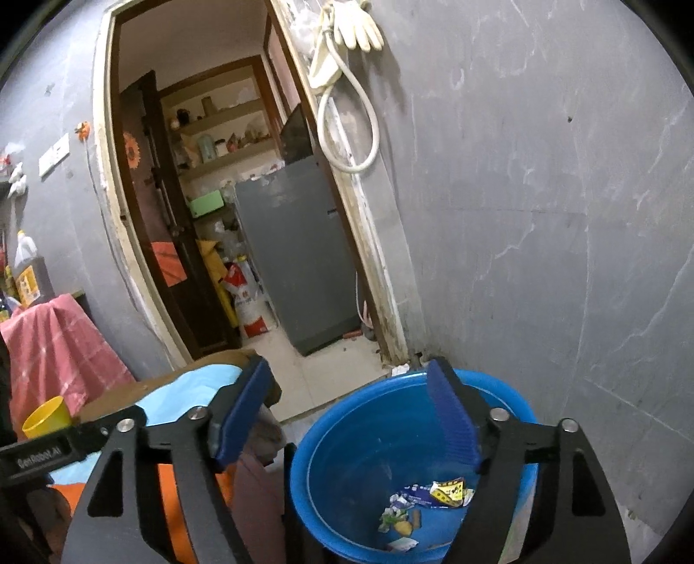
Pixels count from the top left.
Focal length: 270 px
Quick one: depth of the grey cabinet?
Approximately 1.143 m
Tell me the distance from the viewpoint to the surface at (151, 195).
Approximately 1.199 m
depth from camera for the surface at (413, 454)
Approximately 0.373 m
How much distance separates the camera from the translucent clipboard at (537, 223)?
Translucent clipboard not found
Give me the depth of the blue plastic basin at (373, 438).
Approximately 0.359 m
At which pixel can you see the doorway, and how far away, in m?
(226, 217), 1.559 m
